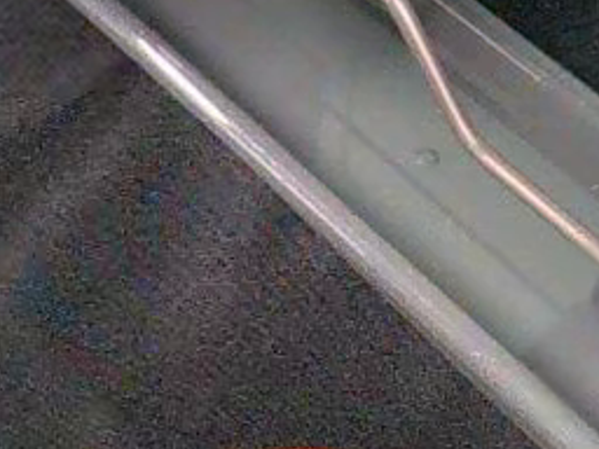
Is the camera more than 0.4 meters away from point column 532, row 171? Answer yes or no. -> no
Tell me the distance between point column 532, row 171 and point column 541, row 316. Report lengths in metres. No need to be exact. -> 0.03 meters
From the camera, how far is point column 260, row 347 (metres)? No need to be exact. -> 0.21 meters
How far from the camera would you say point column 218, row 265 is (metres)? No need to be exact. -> 0.21 meters
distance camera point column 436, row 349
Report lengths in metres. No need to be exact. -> 0.21 meters
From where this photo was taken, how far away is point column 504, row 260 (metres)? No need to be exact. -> 0.20 meters
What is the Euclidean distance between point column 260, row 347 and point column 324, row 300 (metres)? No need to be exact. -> 0.02 meters
